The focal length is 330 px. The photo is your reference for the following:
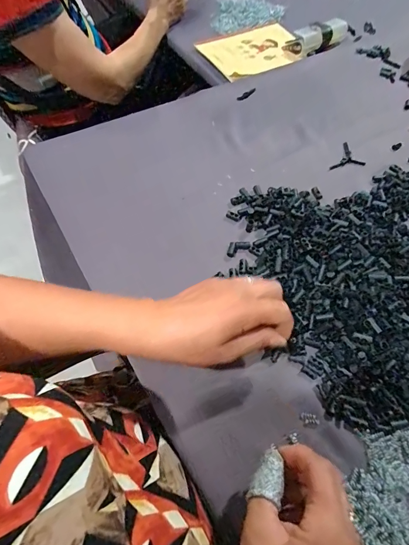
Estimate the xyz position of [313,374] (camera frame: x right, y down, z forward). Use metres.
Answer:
(0.114, 0.107, 0.349)

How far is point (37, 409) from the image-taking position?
0.20m

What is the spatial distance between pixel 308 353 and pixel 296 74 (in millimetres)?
544

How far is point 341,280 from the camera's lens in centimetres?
37.9

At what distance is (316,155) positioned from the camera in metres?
0.52

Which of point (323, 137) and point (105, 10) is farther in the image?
point (105, 10)

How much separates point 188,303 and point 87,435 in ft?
0.41

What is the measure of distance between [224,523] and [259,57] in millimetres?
766

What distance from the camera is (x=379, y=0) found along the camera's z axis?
2.946 ft

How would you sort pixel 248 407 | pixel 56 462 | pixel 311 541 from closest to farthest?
pixel 56 462
pixel 311 541
pixel 248 407

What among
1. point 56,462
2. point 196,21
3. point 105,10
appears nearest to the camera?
point 56,462

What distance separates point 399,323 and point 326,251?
0.363 ft

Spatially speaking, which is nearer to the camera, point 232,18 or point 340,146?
point 340,146

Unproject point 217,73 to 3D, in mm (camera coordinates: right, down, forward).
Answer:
(25, -389, 652)

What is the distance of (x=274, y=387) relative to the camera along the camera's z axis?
13.56 inches

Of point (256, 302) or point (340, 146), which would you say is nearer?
point (256, 302)

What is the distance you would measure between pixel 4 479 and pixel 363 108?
689 mm

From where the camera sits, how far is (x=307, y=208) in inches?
17.33

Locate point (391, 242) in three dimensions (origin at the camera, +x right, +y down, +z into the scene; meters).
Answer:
(0.237, -0.038, 0.424)

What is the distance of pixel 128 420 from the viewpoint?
0.988ft

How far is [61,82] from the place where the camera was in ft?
1.96

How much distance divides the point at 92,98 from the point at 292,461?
0.67m

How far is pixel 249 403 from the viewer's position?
0.33 metres
